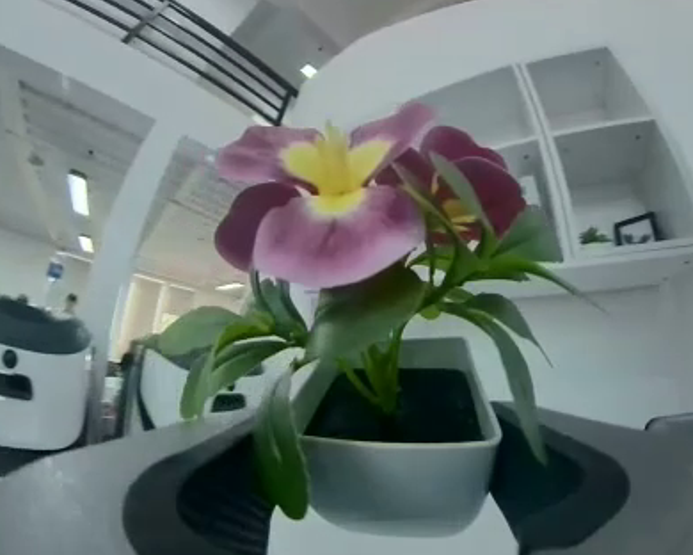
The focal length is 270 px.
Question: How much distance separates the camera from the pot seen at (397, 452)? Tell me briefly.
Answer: The distance between the lens and the pot seen at (397, 452) is 6.8 centimetres.

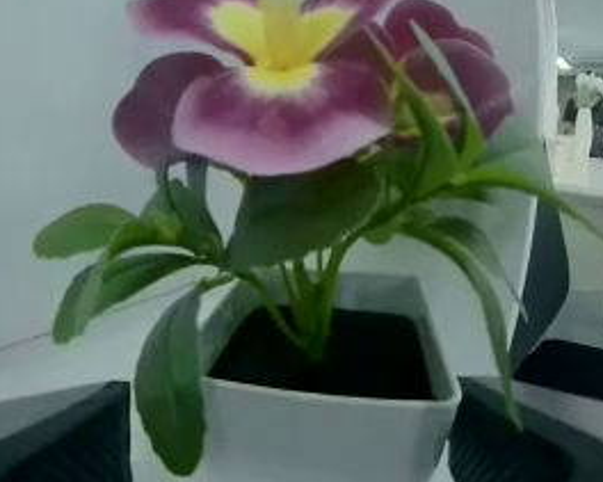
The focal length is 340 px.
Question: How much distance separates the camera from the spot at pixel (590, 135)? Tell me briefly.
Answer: The distance between the lens and the spot at pixel (590, 135) is 119.0 centimetres.

